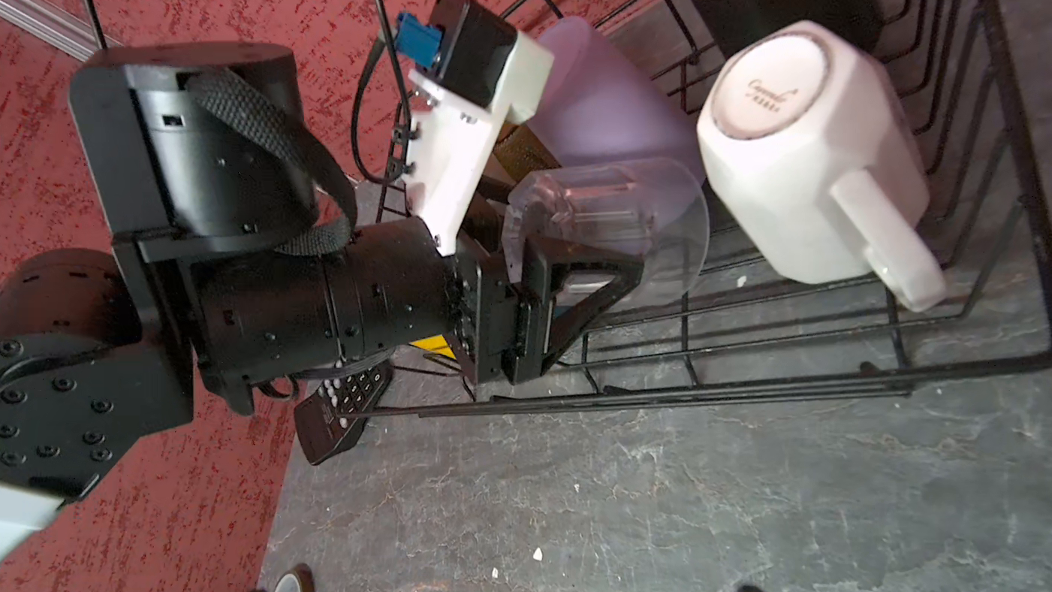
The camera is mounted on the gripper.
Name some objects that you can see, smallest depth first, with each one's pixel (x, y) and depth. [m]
- white ceramic mug: [805, 137], 0.202 m
- purple plastic cup: [596, 107], 0.295 m

